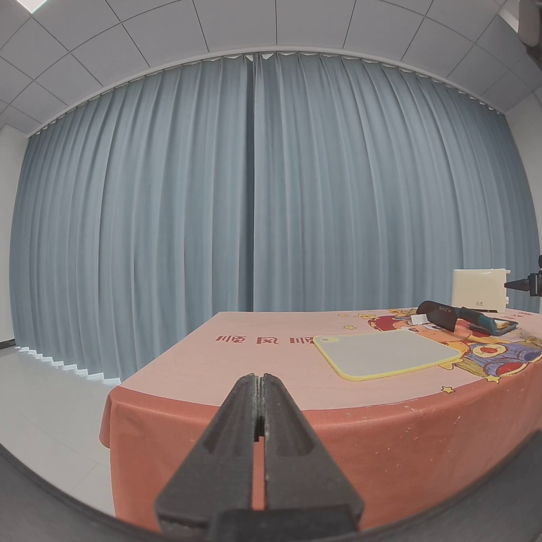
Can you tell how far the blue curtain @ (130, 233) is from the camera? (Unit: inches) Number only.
53.3
